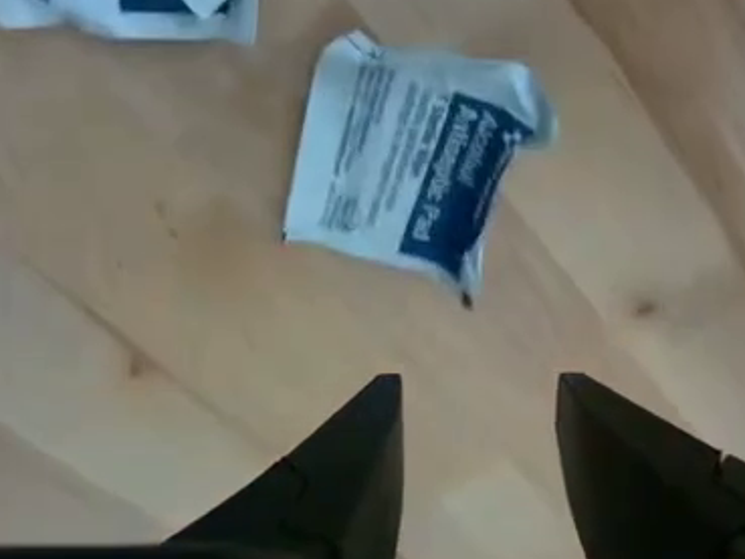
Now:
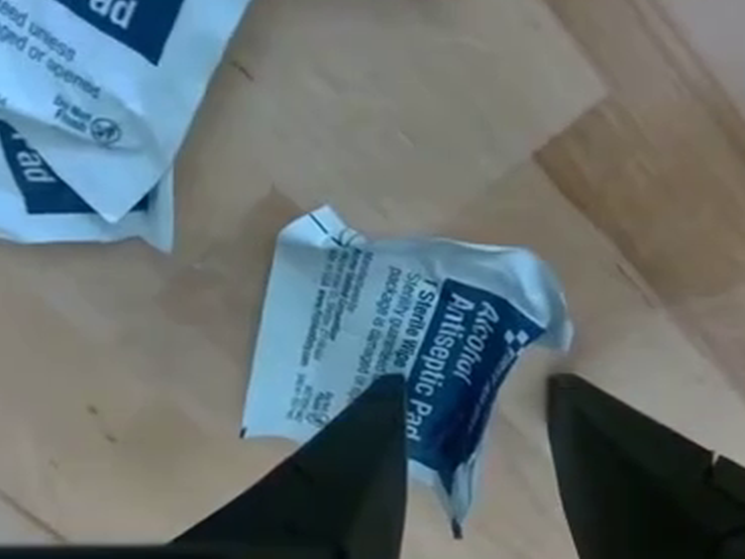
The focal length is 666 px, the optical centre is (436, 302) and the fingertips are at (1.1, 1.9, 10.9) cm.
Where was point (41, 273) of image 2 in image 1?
[123, 69]
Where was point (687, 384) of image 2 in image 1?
[653, 177]
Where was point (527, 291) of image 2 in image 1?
[521, 98]
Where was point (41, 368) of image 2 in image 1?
[114, 162]
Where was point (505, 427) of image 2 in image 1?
[506, 211]
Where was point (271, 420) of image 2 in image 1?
[307, 227]
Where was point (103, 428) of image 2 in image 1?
[167, 223]
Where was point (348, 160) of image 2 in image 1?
out of view
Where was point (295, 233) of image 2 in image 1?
[334, 52]
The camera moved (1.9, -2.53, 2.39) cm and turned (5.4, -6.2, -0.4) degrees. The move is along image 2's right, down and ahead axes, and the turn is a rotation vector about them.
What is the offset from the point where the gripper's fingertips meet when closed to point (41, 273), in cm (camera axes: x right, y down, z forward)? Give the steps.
In image 1: (123, 69)
Lens distortion: small
With the camera's turn undone = (123, 69) rotated by (-5.4, 6.2, 0.4) degrees = (215, 144)
Disparity in x = 215 - 41 = 174 px
Pixels from centre = 215 - 436 = -221 px
Depth = (focal length * move right - pixels from centre * move ahead) / disparity = (666 * 1.9 - (-221) * 2.39) / 174 = (1265.4 - (-528.19)) / 174 = 1793.59 / 174 = 10.3 cm
Right of the camera = (x - centre x) * depth / focal length = (41 - 436) * 10.3 / 666 = -6.1 cm
Down from the camera = (y - centre y) * depth / focal length = (273 - 302) * 10.3 / 666 = -0.4 cm
Offset = (right, down, depth) - fingertips = (-6.1, -0.4, 10.3) - (1.1, 1.9, 10.9) = (-7.2, -2.3, -0.6) cm
Between the fingers? no
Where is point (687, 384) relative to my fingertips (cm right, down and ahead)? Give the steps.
In image 1: (653, 177)
Lens distortion: small
With the camera's turn undone = (653, 177) rotated by (-5.4, 6.2, 0.4) degrees = (733, 239)
Disparity in y = 239 - 384 = -145 px
Pixels from centre = 239 - 302 = -63 px
Depth = (focal length * move down - pixels from centre * move ahead) / disparity = (666 * (-2.53) - (-63) * 2.39) / (-145) = (-1684.98 - (-150.57)) / (-145) = -1534.41 / (-145) = 10.6 cm
Right of the camera = (x - centre x) * depth / focal length = (687 - 436) * 10.6 / 666 = 4.0 cm
Down from the camera = (y - centre y) * depth / focal length = (384 - 302) * 10.6 / 666 = 1.3 cm
Offset = (right, down, depth) - fingertips = (4.0, 1.3, 10.6) - (1.1, 1.9, 10.9) = (2.9, -0.6, -0.3) cm
Between the fingers? maybe
